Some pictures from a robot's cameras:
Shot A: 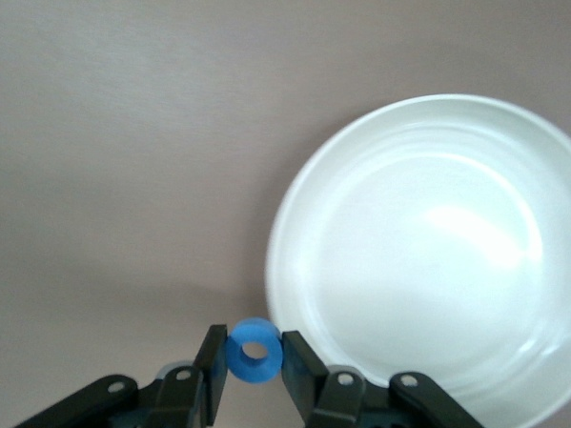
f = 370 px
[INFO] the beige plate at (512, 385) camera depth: 221 millimeters
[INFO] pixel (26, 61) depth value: 223 millimeters
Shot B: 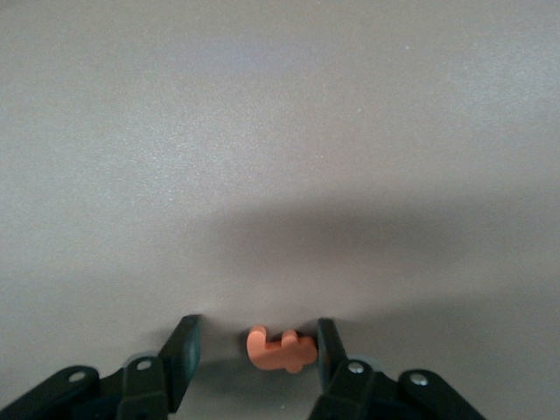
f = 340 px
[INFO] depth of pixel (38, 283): 155 millimeters
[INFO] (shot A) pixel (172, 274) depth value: 228 millimeters
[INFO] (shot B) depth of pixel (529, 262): 151 millimeters
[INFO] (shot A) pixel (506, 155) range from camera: 218 millimeters
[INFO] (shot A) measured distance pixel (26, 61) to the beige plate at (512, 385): 356 millimeters
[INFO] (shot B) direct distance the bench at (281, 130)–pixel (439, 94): 71 millimeters
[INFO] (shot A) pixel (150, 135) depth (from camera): 225 millimeters
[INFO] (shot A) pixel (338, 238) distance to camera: 222 millimeters
